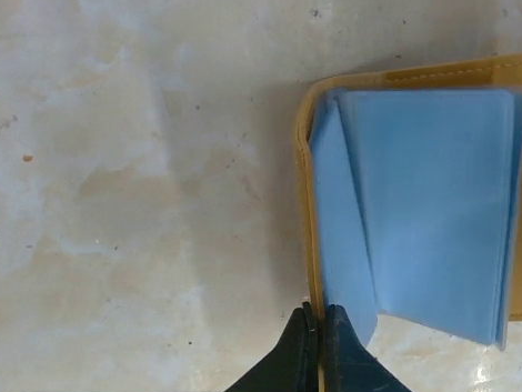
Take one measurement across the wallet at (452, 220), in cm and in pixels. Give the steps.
Physical size ≈ 10.0 cm
Endpoints: (435, 66), (465, 336)
Size in pixels = √((465 - 435)² + (336 - 66)²) = 272 px
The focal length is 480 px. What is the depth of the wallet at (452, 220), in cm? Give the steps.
Depth = focal length × physical size / size in pixels = 480 × 10.0 / 272 = 17.6 cm
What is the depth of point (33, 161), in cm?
15.4
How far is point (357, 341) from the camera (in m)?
0.111
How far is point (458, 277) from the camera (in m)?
0.170
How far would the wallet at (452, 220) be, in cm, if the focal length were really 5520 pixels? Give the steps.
Depth = focal length × physical size / size in pixels = 5520 × 10.0 / 272 = 202.9 cm
